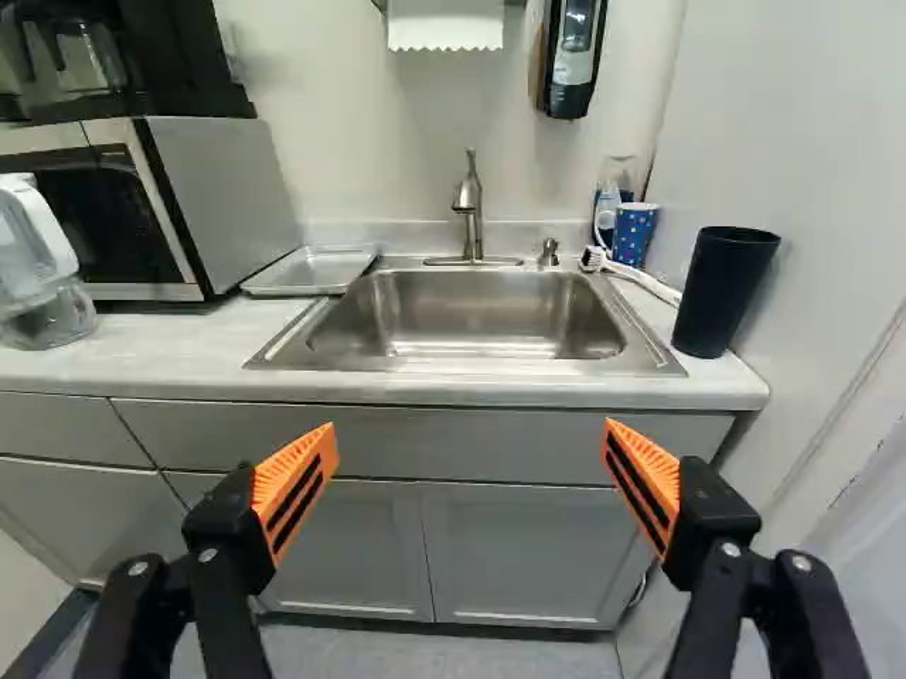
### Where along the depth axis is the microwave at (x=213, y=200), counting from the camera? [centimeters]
63.4 cm

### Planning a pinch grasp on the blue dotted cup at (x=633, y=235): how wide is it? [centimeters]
8.4 cm

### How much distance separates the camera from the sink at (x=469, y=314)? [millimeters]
901 mm

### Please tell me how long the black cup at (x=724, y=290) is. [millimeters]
184 mm

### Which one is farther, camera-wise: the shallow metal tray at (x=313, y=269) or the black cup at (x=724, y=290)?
the shallow metal tray

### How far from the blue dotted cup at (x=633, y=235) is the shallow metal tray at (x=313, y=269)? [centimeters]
77.0 cm

